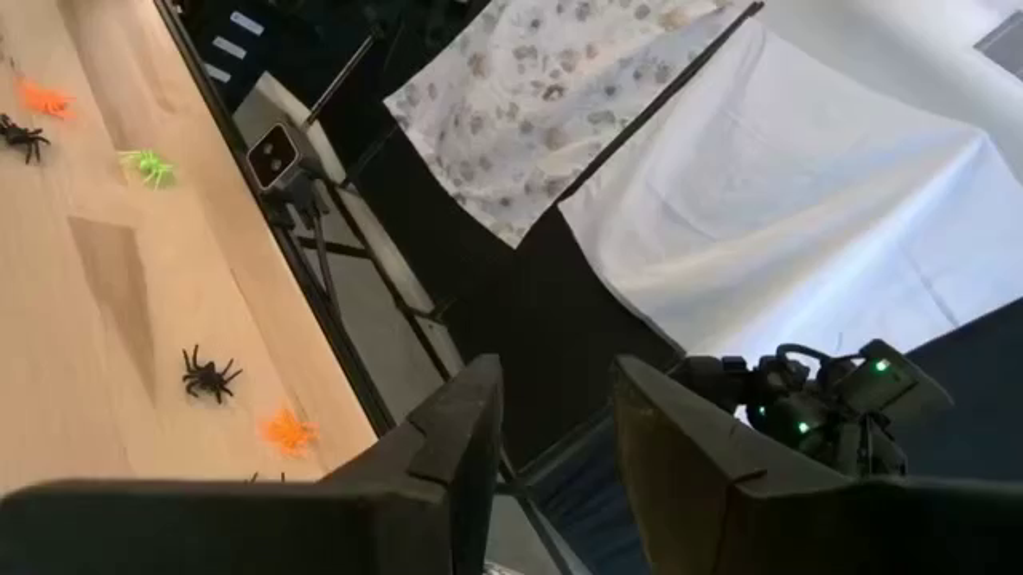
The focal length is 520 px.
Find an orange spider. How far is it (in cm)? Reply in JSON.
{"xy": [285, 432], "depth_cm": 27.8}
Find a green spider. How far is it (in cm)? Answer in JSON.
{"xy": [157, 170], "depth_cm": 33.9}
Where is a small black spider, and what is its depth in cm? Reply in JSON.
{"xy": [203, 377], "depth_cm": 26.3}
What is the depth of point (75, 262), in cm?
25.2
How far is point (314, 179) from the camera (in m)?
0.415
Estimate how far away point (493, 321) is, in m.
2.273
